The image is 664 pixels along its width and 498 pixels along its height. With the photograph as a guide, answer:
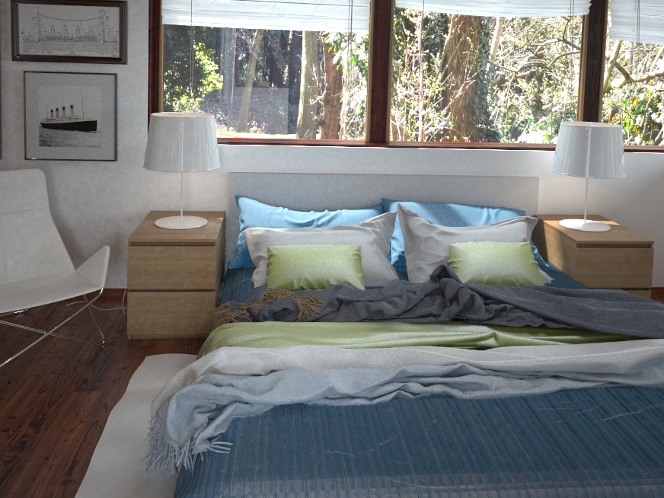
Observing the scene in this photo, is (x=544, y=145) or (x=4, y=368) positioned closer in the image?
(x=4, y=368)

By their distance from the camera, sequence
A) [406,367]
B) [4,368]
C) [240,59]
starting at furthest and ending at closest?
[240,59] → [4,368] → [406,367]

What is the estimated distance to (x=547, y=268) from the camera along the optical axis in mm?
3771

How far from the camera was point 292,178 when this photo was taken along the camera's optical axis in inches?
154

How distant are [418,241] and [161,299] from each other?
133cm

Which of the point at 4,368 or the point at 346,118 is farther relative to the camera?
the point at 346,118

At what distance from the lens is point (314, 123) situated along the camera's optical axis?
13.1 ft

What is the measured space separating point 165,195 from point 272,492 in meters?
2.37

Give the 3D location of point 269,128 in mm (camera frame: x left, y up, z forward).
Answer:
(378, 725, 3983)

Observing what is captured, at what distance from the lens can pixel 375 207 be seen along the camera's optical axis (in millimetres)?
3895

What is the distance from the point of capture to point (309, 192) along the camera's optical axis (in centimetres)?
393

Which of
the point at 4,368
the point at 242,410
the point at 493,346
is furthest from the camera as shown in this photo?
the point at 4,368

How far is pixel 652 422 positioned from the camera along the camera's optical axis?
2241 mm

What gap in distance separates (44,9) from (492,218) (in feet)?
9.15

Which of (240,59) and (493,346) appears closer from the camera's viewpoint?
(493,346)

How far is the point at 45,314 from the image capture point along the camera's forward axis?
148 inches

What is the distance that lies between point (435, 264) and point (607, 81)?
1.79 metres

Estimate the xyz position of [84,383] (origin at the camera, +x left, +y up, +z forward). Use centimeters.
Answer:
(106, -56, 304)

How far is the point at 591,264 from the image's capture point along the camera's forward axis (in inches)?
140

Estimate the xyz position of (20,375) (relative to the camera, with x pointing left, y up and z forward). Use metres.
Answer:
(1.36, -0.54, 3.09)

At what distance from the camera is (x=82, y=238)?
3934mm

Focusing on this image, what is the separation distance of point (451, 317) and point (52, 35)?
103 inches

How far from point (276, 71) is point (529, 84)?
1591mm
